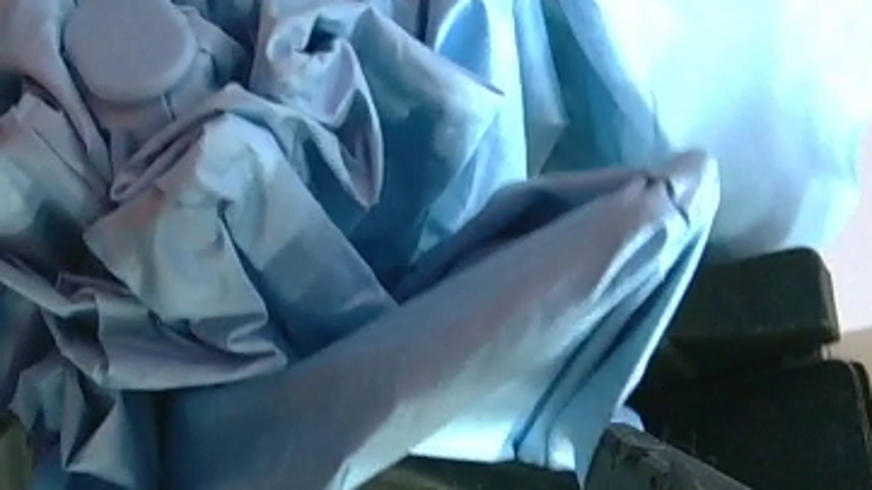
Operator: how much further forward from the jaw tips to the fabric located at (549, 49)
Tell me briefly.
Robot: Close to 8.5cm.
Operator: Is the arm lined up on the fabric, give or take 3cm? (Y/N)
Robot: N
